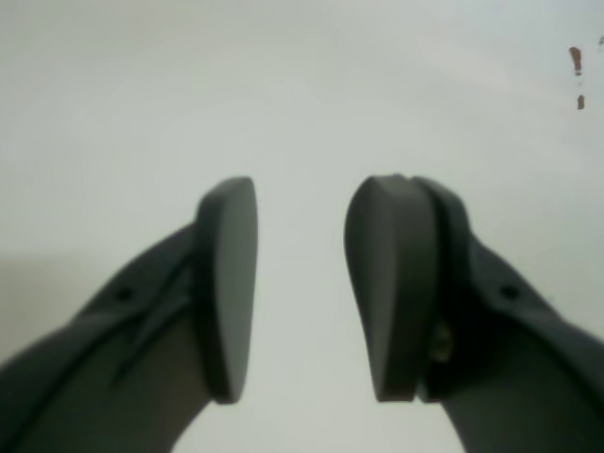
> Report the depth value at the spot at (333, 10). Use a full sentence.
Looking through the camera, the spot at (333, 10) is about 21.0 cm away.
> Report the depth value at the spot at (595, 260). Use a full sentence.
Looking through the camera, the spot at (595, 260) is about 20.5 cm away.
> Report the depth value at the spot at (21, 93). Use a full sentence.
Looking through the camera, the spot at (21, 93) is about 21.9 cm away.
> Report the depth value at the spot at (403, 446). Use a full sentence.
Looking through the camera, the spot at (403, 446) is about 20.7 cm away.
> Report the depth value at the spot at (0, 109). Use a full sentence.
Looking through the camera, the spot at (0, 109) is about 21.9 cm away.
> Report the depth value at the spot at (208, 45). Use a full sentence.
Looking through the camera, the spot at (208, 45) is about 21.4 cm away.
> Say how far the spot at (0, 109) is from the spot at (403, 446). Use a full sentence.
The straight-line distance between the spot at (0, 109) and the spot at (403, 446) is 21.3 cm.
